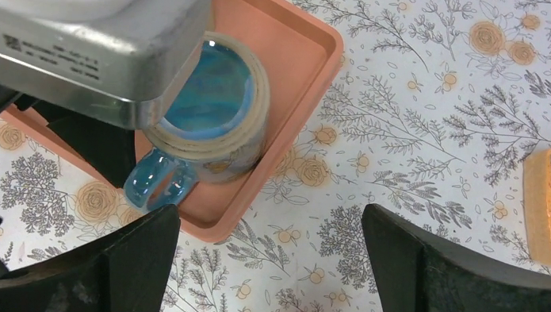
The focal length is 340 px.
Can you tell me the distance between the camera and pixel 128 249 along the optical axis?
98 millimetres

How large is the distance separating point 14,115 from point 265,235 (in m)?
0.246

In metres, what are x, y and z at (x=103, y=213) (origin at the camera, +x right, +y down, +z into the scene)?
(-0.161, 0.054, 0.315)

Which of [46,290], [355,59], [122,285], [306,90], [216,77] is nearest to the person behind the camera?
[46,290]

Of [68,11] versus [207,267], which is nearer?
[68,11]

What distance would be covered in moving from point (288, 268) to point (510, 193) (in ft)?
0.768

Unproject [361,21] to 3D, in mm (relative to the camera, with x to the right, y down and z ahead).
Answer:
(91, -143, 368)

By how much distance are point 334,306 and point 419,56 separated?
26.6 cm

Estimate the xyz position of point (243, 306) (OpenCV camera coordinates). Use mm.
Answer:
(-29, 137, 306)

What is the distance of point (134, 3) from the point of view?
0.073 m

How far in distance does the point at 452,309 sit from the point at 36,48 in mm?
105

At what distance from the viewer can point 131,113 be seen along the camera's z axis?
7.9 centimetres

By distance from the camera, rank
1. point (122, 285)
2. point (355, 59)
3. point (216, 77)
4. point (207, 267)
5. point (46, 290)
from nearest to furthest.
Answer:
point (46, 290), point (122, 285), point (216, 77), point (207, 267), point (355, 59)

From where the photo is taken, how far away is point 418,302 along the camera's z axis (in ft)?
0.304

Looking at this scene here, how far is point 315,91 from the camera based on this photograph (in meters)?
0.314

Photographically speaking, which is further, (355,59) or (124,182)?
(355,59)

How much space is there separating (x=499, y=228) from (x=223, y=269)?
27.0 centimetres

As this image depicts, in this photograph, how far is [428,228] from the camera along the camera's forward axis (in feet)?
1.081

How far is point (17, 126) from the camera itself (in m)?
0.290

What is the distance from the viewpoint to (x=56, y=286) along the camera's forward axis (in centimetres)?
6.5

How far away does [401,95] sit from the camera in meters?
0.355

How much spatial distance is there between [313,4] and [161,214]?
12.37 inches

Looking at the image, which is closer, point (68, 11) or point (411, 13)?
point (68, 11)
